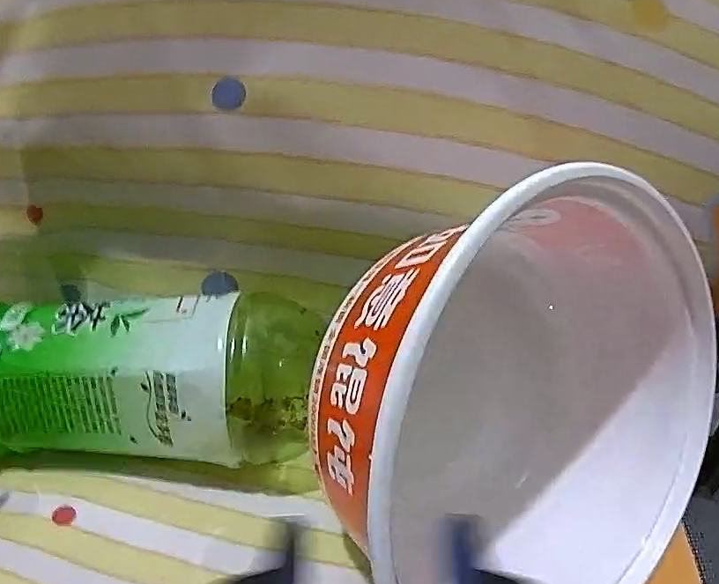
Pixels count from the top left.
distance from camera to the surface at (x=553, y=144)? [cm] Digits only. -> 17.4
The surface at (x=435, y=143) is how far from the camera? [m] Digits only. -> 0.177
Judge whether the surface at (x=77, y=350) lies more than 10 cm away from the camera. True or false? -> true
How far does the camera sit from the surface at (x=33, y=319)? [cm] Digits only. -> 18.4
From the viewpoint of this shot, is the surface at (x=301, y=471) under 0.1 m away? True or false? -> false
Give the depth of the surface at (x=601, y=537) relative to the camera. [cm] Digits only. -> 16.7
